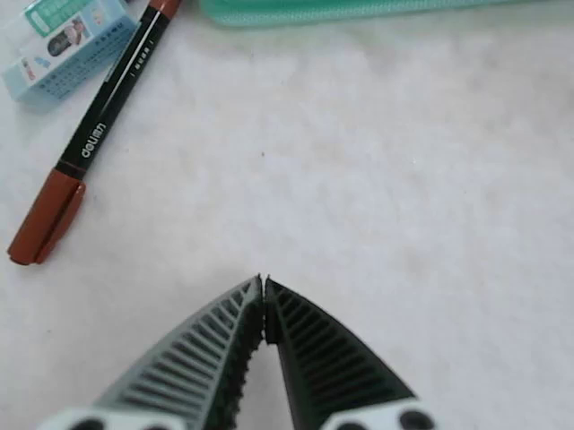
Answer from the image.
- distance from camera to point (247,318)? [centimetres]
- About 11.2 cm.
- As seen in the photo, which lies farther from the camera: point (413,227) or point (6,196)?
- Point (6,196).
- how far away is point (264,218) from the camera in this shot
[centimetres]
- About 17.5 cm.
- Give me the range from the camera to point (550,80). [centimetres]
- About 16.0 cm.
